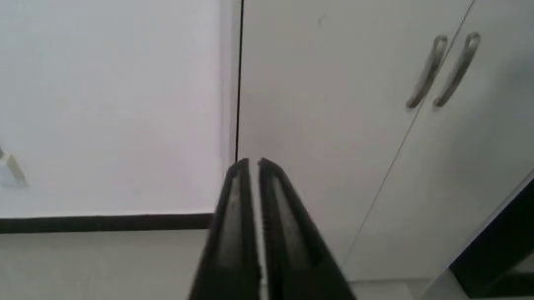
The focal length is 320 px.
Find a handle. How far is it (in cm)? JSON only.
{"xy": [440, 43], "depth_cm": 29.3}
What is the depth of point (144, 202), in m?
0.738
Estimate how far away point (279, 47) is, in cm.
28.7
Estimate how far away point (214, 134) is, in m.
0.618
